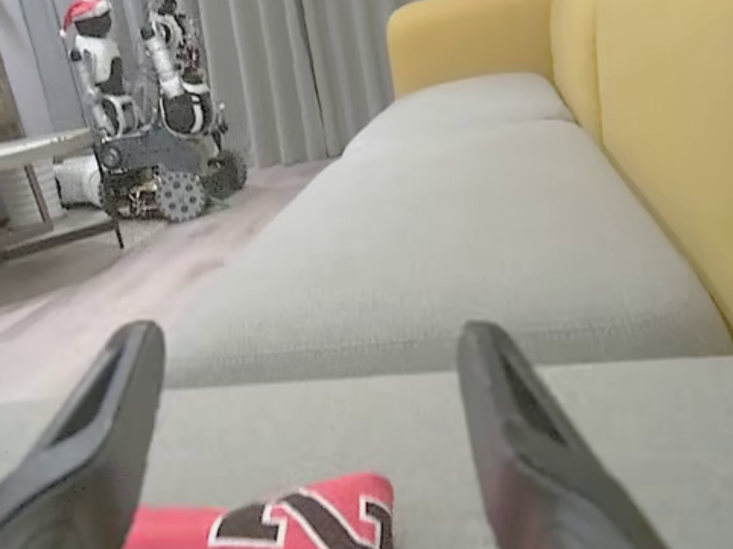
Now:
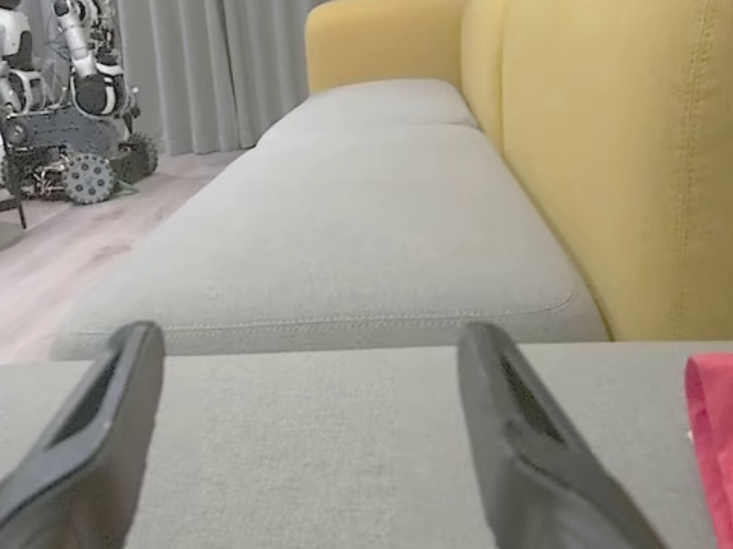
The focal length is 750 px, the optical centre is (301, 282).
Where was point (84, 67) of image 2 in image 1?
[172, 88]
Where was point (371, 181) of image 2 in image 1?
[462, 186]
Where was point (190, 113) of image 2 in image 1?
[277, 125]
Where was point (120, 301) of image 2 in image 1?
[211, 324]
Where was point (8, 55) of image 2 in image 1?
[100, 82]
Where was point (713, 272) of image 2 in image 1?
out of view
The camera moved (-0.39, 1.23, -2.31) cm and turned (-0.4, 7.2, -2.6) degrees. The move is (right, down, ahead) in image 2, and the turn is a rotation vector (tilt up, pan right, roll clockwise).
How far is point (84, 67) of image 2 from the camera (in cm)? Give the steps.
Match in image 1: (172, 88)
Lens distortion: small
Without the rotation = (172, 88) rotated by (0.4, -7.2, 2.6) degrees = (81, 69)
Parallax in x = 81 - 84 = -3 px, too small to triangulate
Estimated depth ≈ 298.2 cm
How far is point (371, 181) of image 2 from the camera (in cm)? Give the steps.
Match in image 1: (462, 186)
Lens distortion: small
Without the rotation = (462, 186) rotated by (0.4, -7.2, 2.6) degrees = (370, 188)
Parallax in y = 188 - 181 = 7 px, too small to triangulate
Estimated depth ≈ 110.3 cm
